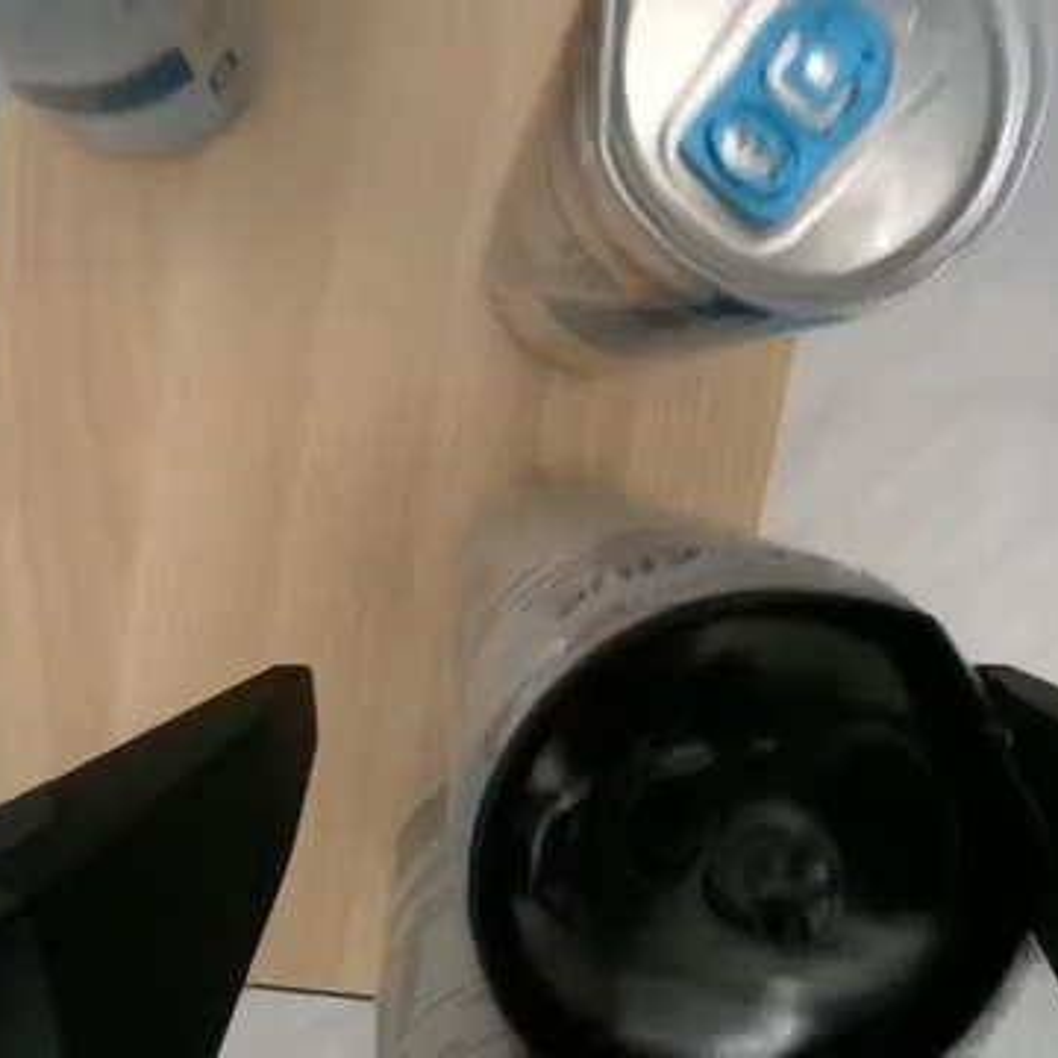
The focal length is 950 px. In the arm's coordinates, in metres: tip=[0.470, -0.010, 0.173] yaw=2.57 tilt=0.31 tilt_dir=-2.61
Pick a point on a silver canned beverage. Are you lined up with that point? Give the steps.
Silver canned beverage: pixel (724, 824)
Going straight down, the gripper lands at: (628, 703)
Error right in the picture ≈ 0.003 m
Error up in the picture ≈ -0.005 m
Picture right, in the arm's axes = (cos(yaw), sin(yaw)) = (cos(2.57), sin(2.57)) = (-0.841, 0.541)
Picture up, in the arm's axes = (-sin(yaw), cos(yaw)) = (-0.541, -0.841)
Move = error right × picture right + error up × picture up = 0.003 × (-0.841, 0.541) + (-0.005) × (-0.541, -0.841) = (0.000, 0.006) m
Goal = tip + move = (0.470, -0.010) + (0.000, 0.006) = (0.470, -0.004) m
Length of the move = √(0.000² + 0.006²) = 0.006 m
Lined up (within 0.02 m)? 0.006 < 0.02, so yes
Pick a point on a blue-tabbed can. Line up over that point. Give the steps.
Blue-tabbed can: pixel (797, 148)
Going straight down, the gripper lands at: (628, 703)
Error right in the picture ≈ 0.017 m
Error up in the picture ≈ 0.062 m
Picture right, in the arm's axes = (cos(yaw), sin(yaw)) = (cos(2.57), sin(2.57)) = (-0.841, 0.541)
Picture up, in the arm's axes = (-sin(yaw), cos(yaw)) = (-0.541, -0.841)
Move = error right × picture right + error up × picture up = 0.017 × (-0.841, 0.541) + 0.062 × (-0.541, -0.841) = (-0.048, -0.043) m
Goal = tip + move = (0.470, -0.010) + (-0.048, -0.043) = (0.422, -0.053) m
Length of the move = √((-0.048)² + (-0.043)²) = 0.064 m
Lined up to begin with (within 0.02 m)? 0.064 ≥ 0.02, so no
